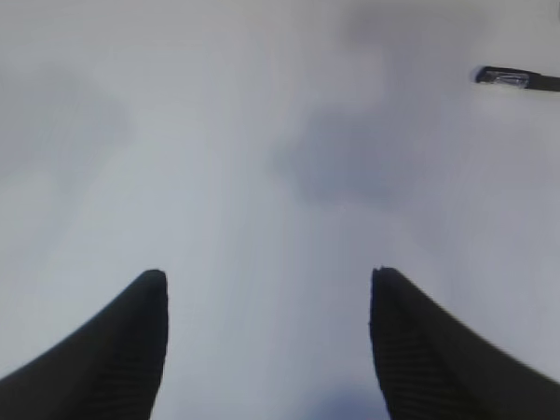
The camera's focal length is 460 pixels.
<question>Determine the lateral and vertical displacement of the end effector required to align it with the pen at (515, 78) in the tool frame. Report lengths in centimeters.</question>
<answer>Right 18.0 centimeters; up 2.1 centimeters</answer>
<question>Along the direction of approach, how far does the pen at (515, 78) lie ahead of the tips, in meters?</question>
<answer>Approx. 0.239 meters</answer>
